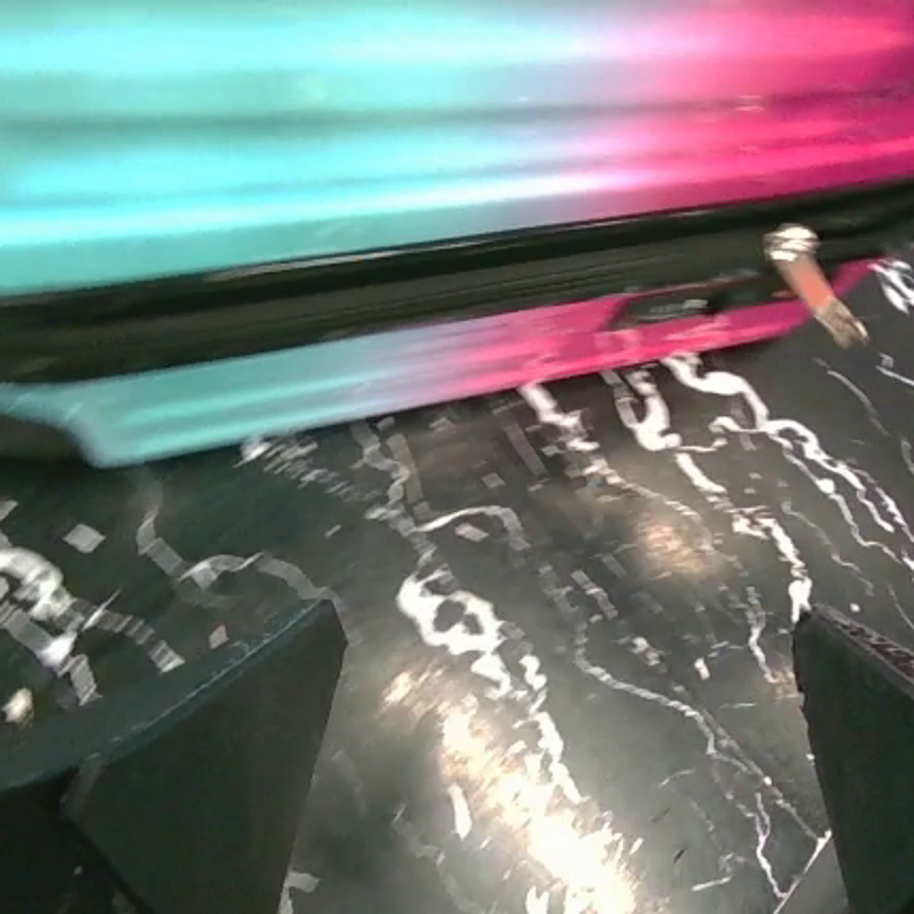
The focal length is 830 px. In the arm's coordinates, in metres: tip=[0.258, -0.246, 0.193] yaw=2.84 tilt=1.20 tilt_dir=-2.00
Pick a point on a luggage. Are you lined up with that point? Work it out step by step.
Luggage: at (194, 224)
Where the gripper would land if lowered straight down: (413, 709)
Offset right in the picture ≈ -0.076 m
Offset up in the picture ≈ 0.087 m
Picture right, in the arm's axes = (cos(yaw), sin(yaw)) = (cos(2.84), sin(2.84)) = (-0.955, 0.297)
Picture up, in the arm's axes = (-sin(yaw), cos(yaw)) = (-0.297, -0.955)
Move = offset right × picture right + offset up × picture up = -0.076 × (-0.955, 0.297) + 0.087 × (-0.297, -0.955) = (0.047, -0.106) m
Target = tip + move = (0.258, -0.246) + (0.047, -0.106) = (0.305, -0.352) m
Length of the move = √(0.047² + (-0.106)²) = 0.116 m
Lined up (within 0.02 m)? 0.116 ≥ 0.02, so no
